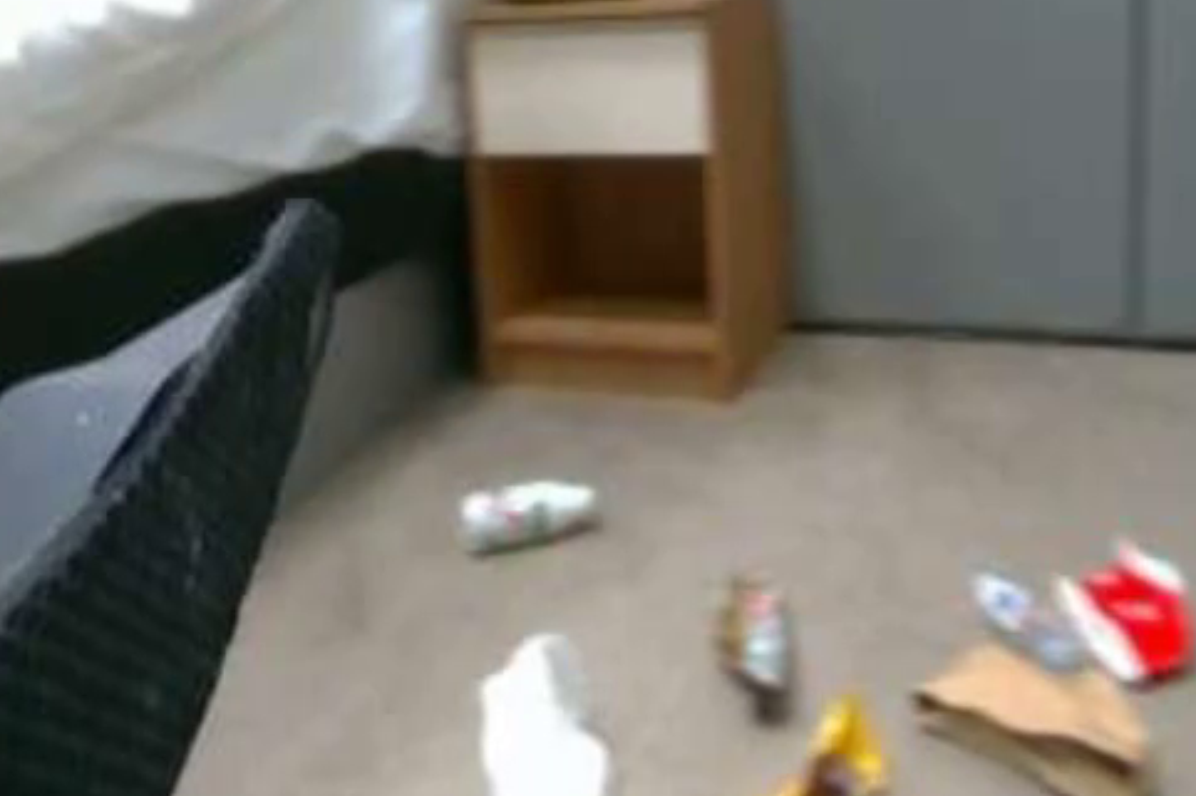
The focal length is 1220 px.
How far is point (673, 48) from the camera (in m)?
1.604
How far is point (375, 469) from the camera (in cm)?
153.7
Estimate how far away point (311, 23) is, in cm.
139.7
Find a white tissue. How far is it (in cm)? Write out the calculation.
Location: (542, 760)
Endpoints: (482, 752), (606, 752)
Apparent size = 606 - 482 = 124 px
Actual size ~ 9.8 cm
Distance = focal length * actual size / apparent size = 1220 * 9.8 / 124 = 96.4 cm
